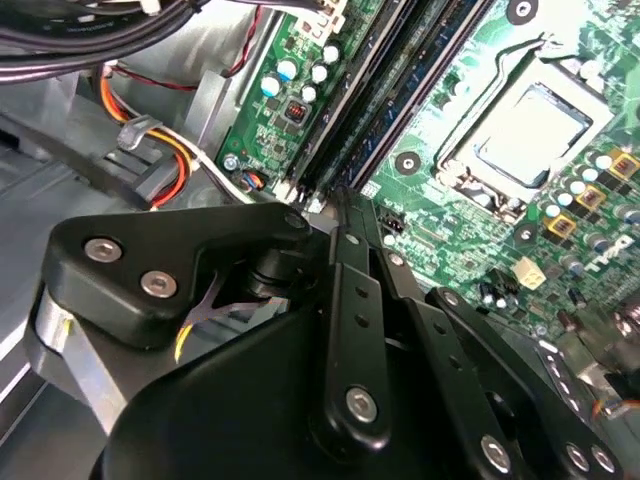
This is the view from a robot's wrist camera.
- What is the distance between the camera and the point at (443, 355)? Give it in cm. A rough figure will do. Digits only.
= 9
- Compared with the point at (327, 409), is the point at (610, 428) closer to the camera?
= no
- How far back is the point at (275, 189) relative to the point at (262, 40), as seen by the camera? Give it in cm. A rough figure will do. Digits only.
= 3
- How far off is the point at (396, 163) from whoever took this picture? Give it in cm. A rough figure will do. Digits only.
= 19
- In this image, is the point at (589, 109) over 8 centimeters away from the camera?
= yes
